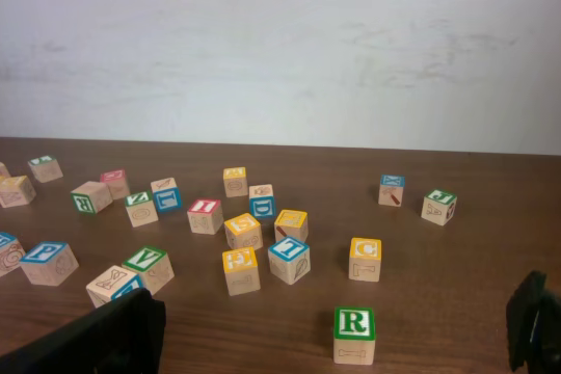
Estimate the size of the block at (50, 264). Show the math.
Physical size ≈ 4.4 cm
Opposite edges: (36, 246), (63, 280)
Size in the image = √((63 − 36)² + (280 − 246)²) = 43 px
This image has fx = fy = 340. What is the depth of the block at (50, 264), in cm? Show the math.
Distance from the camera = focal length × physical size / size in the image = 340 × 4.4 / 43 = 34.8 cm
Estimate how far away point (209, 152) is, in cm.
61.9
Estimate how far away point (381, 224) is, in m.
0.42
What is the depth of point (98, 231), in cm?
41.4
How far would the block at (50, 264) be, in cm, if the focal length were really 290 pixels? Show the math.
Distance from the camera = focal length × physical size / size in the image = 290 × 4.4 / 43 = 29.7 cm
